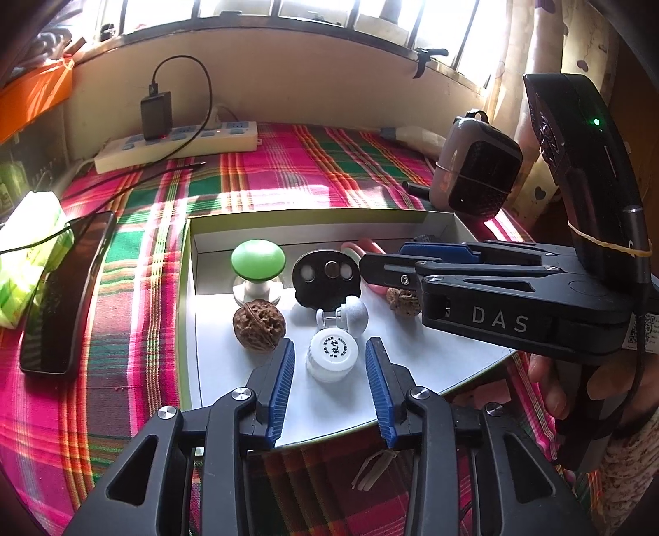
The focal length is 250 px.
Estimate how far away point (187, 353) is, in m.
0.11
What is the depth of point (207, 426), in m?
0.06
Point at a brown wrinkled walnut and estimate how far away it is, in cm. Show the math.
Location: (259, 324)
Edge pixels: (244, 347), (272, 304)
Size in the image = √((272 − 244)² + (347 − 304)²) = 51 px
True size ≈ 2.8 cm
Depth = focal length × true size ÷ size in the image = 250 × 2.8 ÷ 51 = 13.7 cm
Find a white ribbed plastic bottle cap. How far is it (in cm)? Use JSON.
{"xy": [331, 356], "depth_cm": 12.9}
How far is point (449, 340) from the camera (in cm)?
17.4
